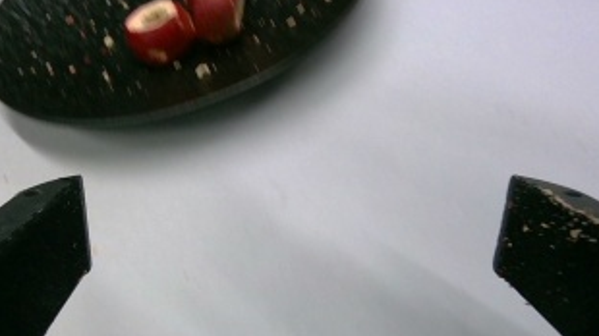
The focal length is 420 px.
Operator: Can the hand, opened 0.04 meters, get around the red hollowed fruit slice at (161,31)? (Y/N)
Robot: Y.
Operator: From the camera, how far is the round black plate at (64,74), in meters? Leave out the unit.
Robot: 0.20
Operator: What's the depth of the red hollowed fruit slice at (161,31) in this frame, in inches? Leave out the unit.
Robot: 7
